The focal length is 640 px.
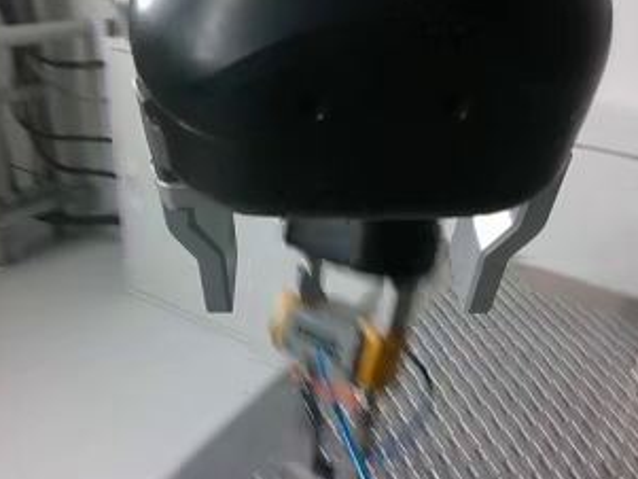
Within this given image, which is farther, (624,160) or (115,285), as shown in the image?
(115,285)

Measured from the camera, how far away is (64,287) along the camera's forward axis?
1868 mm

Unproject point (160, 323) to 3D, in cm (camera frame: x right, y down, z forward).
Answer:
(-43.7, 23.0, 175.0)

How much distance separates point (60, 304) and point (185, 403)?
0.56m

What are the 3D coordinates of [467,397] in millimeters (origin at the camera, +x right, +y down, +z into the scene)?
(118, 126, 514)

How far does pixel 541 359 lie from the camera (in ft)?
1.88

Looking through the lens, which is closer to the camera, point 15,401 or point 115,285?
point 15,401

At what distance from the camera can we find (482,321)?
0.62m

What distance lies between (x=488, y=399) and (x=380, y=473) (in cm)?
12.8

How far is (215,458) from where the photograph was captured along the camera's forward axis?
17.10 inches

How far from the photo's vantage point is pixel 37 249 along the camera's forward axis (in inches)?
80.89

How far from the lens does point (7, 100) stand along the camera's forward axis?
1.85 m

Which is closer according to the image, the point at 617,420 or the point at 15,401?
the point at 617,420

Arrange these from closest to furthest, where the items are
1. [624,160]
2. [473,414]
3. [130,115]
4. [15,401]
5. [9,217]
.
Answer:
[473,414] → [624,160] → [15,401] → [130,115] → [9,217]

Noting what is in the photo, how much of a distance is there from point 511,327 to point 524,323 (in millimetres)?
18

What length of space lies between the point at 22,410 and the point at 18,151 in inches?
37.57

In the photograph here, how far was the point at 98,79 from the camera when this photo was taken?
6.158 feet

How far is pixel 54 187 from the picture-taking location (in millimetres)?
2007

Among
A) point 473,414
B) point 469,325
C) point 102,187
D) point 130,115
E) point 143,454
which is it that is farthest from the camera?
point 102,187

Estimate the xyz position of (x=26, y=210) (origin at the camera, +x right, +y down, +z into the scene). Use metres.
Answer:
(-0.881, -0.086, 1.921)

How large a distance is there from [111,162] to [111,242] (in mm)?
289

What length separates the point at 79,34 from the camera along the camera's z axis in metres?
1.83

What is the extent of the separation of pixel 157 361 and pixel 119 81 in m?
0.70
